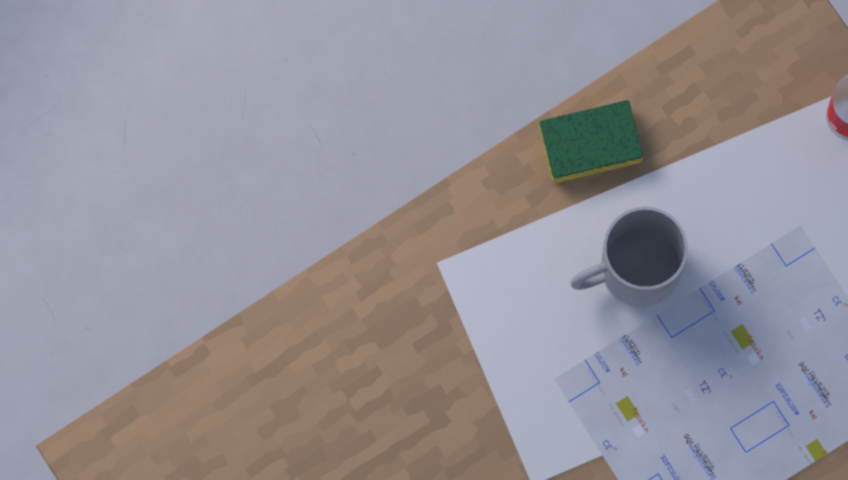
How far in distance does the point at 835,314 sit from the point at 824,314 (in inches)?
0.44

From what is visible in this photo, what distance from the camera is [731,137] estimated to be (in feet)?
10.032

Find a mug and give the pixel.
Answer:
(639, 258)

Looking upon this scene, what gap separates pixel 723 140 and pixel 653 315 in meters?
0.196

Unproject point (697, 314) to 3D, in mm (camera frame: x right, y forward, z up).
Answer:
(278, 3024, -76)

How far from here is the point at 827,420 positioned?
3.000 m

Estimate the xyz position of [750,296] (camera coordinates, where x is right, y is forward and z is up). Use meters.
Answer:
(0.332, 3.026, -0.057)

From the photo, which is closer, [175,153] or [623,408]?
[623,408]

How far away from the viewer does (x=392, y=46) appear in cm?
377.6

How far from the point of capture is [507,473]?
3005 mm

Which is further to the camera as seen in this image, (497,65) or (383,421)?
(497,65)

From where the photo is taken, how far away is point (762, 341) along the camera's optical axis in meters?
3.017

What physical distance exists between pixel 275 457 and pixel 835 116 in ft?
2.171

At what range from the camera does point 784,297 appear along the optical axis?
302.4 cm

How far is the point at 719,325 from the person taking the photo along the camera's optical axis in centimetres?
302.2

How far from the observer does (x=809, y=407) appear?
300.3cm

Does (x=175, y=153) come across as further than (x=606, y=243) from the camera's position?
Yes

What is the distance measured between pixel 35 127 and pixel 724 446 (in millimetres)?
1165
